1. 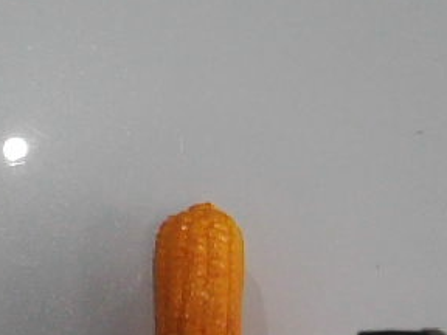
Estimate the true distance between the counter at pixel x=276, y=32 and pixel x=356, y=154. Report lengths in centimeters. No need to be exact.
9
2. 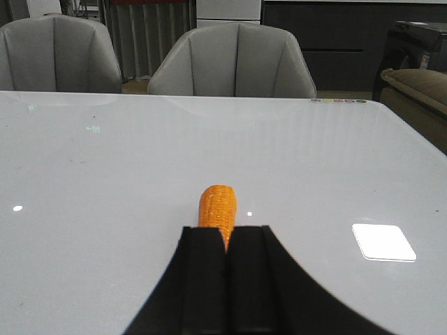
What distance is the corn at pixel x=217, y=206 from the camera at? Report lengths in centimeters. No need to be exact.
37
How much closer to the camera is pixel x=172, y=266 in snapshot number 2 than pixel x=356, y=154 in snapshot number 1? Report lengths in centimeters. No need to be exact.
33
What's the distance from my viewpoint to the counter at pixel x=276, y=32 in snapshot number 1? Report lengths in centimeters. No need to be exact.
47
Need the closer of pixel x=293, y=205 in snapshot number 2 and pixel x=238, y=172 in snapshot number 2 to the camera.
pixel x=293, y=205 in snapshot number 2
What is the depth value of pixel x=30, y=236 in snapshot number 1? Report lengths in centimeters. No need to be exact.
40
